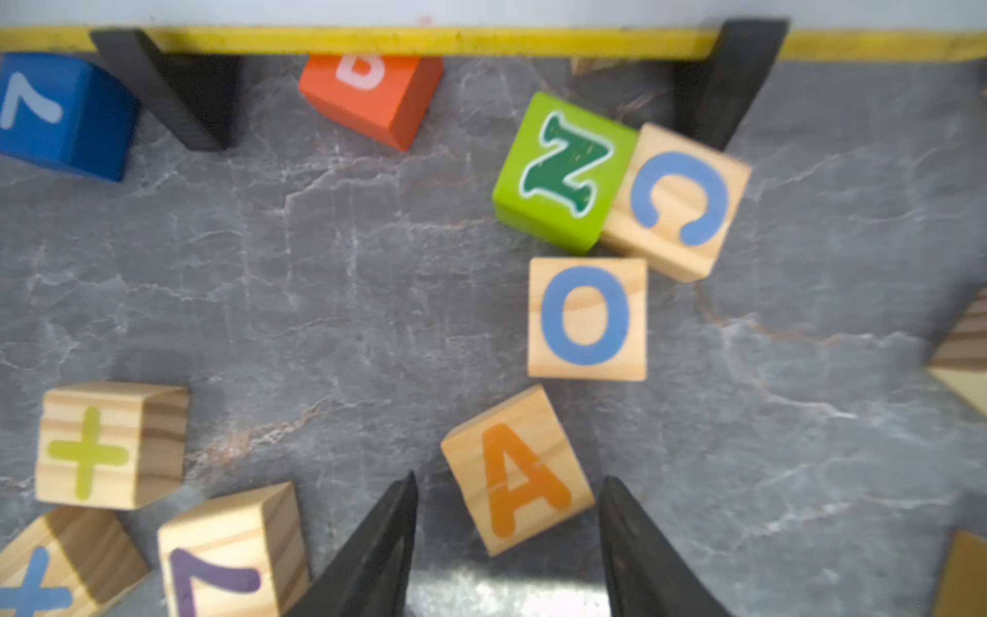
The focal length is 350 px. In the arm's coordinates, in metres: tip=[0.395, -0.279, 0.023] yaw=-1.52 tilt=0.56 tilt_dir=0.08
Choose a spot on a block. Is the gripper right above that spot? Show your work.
Block: at (516, 470)
Spot straight below the gripper: (497, 500)
Offset right in the picture ≈ 0.005 m
Offset up in the picture ≈ 0.009 m
Picture right, in the arm's axes = (cos(yaw), sin(yaw)) = (cos(-1.52), sin(-1.52)) = (0.051, -0.999)
Picture up, in the arm's axes = (-sin(yaw), cos(yaw)) = (0.999, 0.051)
Move = offset right * picture right + offset up * picture up = 0.005 * (0.051, -0.999) + 0.009 * (0.999, 0.051) = (0.009, -0.005) m
Target = tip + move = (0.395, -0.279) + (0.009, -0.005) = (0.404, -0.284) m
Distance to move = sqrt(0.009^2 + (-0.005)^2) = 0.010 m
Lined up (within 0.02 m)? 0.010 < 0.02, so yes
